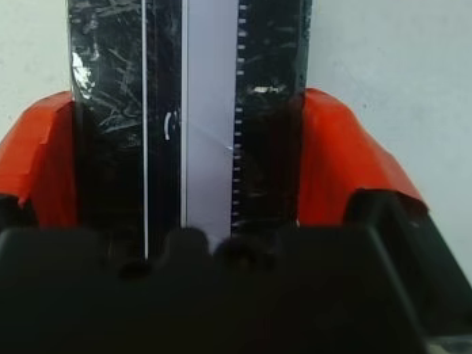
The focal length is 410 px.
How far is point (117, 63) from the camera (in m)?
0.102
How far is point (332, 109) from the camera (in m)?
0.104
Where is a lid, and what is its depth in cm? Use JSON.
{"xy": [193, 57], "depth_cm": 10.0}
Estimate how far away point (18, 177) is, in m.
0.080
